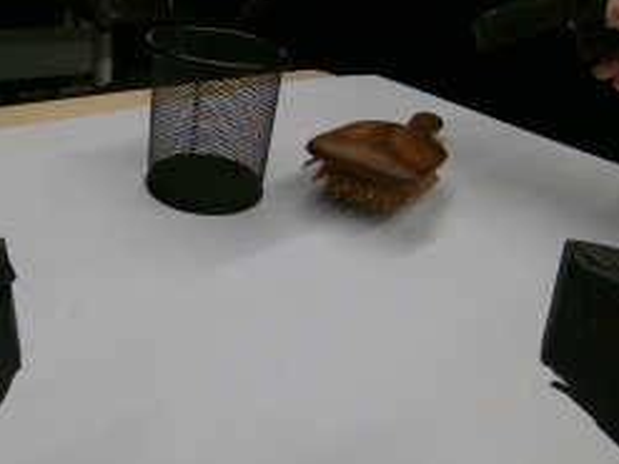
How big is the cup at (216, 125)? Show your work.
Real size: about 12.8 cm
Endpoints: (216, 28), (216, 214)
Size in pixels = 214 - 28 = 186 px
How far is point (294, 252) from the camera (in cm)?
33.4
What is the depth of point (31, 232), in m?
0.313
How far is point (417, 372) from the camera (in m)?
0.260
